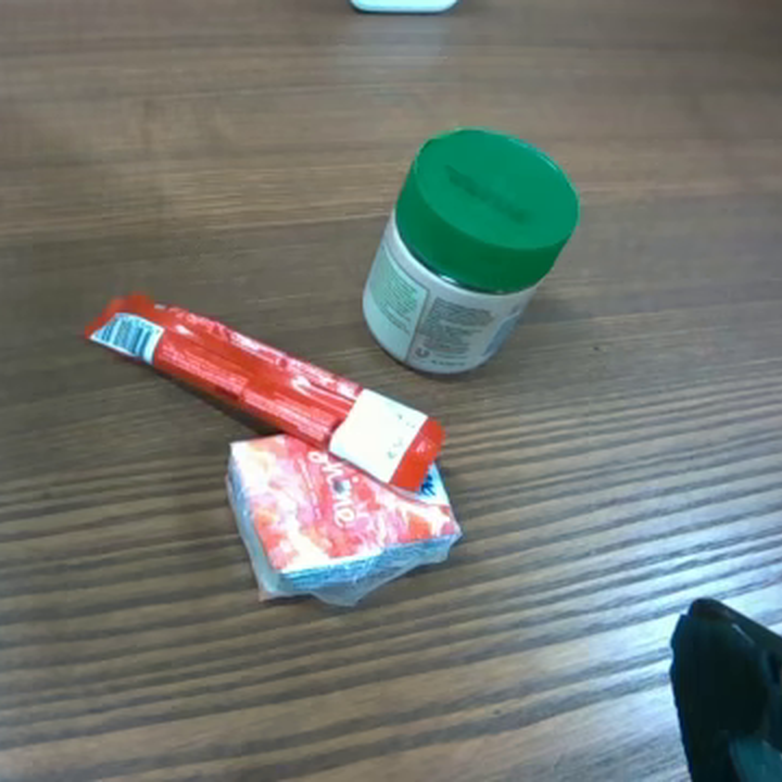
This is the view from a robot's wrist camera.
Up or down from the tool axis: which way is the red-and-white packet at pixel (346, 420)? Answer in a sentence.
Move the gripper down.
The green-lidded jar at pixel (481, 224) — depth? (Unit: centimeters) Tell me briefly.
Roughly 25.1 centimetres from the viewpoint.
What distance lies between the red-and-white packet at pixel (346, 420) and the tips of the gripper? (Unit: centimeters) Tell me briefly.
approx 15.9 centimetres
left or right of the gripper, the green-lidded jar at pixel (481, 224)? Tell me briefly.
Confirmed: right.
